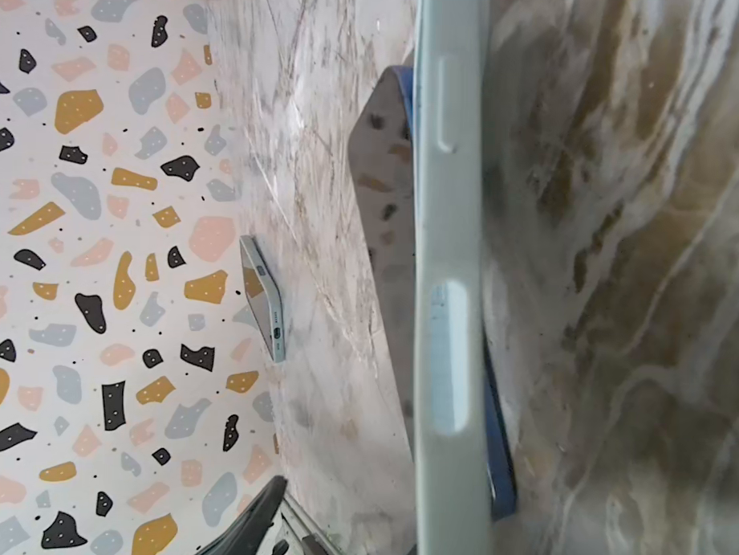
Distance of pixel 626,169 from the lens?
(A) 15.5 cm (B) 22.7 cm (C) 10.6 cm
C
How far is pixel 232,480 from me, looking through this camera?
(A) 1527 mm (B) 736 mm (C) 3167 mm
B
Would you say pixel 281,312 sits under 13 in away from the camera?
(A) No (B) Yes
A
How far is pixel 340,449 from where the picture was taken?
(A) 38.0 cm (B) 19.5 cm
A
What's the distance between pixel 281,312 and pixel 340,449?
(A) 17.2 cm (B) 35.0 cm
A
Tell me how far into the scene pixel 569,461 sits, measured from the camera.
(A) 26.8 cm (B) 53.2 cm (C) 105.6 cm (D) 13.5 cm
D
